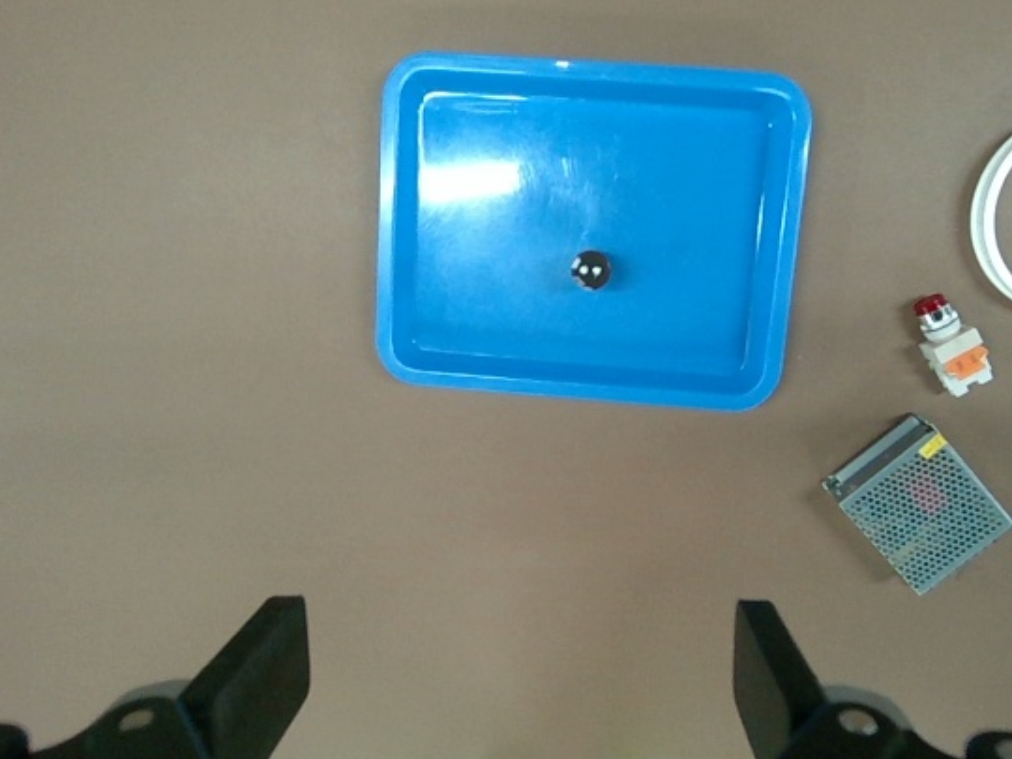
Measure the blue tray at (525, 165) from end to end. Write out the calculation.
Physical size ≈ 33.3 cm
Edge pixels: (381, 217), (794, 244)
Size in pixels = √((794 − 381)² + (244 − 217)²) = 414 px
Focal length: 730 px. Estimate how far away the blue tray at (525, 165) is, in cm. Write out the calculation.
Distance from the camera = focal length × physical size ÷ size in pixels = 730 × 33.3 ÷ 414 = 58.7 cm
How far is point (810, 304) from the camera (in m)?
0.608
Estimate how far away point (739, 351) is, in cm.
61.6
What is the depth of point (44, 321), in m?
0.647
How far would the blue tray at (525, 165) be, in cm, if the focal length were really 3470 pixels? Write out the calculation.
Distance from the camera = focal length × physical size ÷ size in pixels = 3470 × 33.3 ÷ 414 = 279.1 cm
